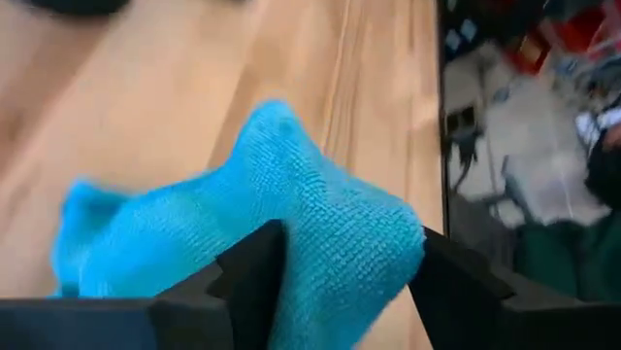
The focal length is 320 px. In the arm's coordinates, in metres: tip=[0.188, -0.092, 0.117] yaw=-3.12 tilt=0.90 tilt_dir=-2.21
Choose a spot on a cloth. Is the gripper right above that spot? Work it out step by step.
Cloth: at (330, 243)
Going straight down, the gripper lands at: (342, 232)
Gap right in the image ~ -0.018 m
Gap up in the image ~ -0.007 m
Image right, in the arm's axes = (cos(yaw), sin(yaw)) = (cos(-3.12), sin(-3.12)) = (-1.000, -0.022)
Image up, in the arm's axes = (-sin(yaw), cos(yaw)) = (0.022, -1.000)
Move = gap right * image right + gap up * image up = -0.018 * (-1.000, -0.022) + (-0.007) * (0.022, -1.000) = (0.018, 0.007) m
Target = tip + move = (0.188, -0.092) + (0.018, 0.007) = (0.206, -0.085) m
Distance to move = sqrt(0.018**2 + 0.007**2) = 0.019 m
Lined up (within 0.02 m)? 0.019 < 0.02, so yes
